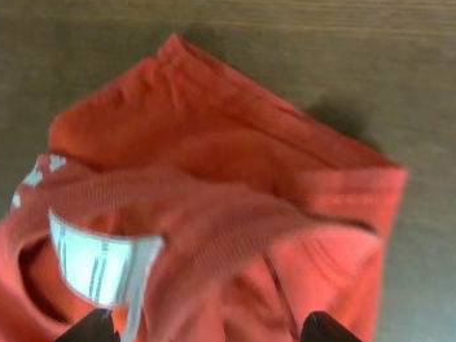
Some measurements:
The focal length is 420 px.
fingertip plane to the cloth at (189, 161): 0.129 m
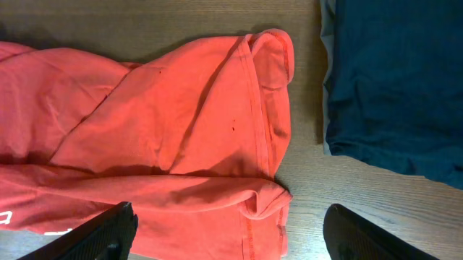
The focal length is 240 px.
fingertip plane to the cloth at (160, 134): 0.224 m
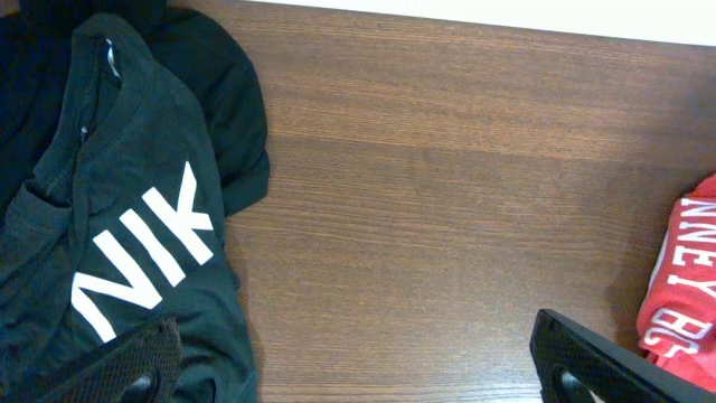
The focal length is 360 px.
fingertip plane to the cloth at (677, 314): 0.176 m
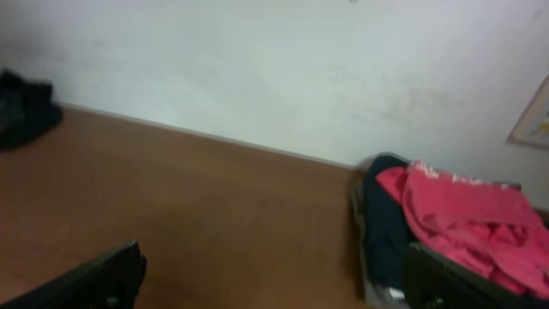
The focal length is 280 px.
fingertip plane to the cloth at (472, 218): 0.238 m
